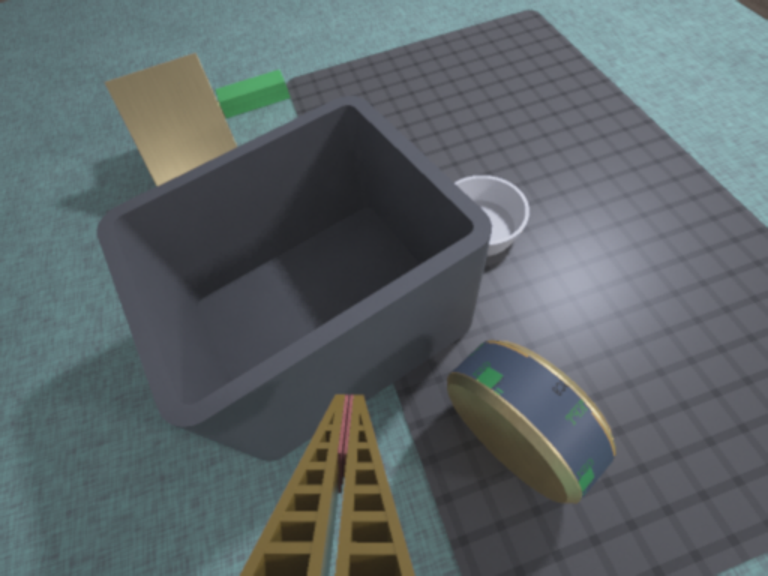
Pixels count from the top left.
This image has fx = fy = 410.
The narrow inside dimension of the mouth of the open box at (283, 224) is 12.7 centimeters.
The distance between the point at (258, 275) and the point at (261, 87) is 22.5 centimeters.
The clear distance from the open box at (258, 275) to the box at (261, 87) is 18.1 centimeters.
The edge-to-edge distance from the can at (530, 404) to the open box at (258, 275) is 2.4 centimeters.
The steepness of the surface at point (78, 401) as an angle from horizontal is 0°.
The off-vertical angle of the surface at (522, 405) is 85°.
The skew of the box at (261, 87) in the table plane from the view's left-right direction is 21°.
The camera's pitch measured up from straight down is 30°.
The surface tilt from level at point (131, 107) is 46°.
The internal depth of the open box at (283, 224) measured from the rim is 9.8 centimeters.
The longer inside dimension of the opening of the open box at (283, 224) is 15.8 centimeters.
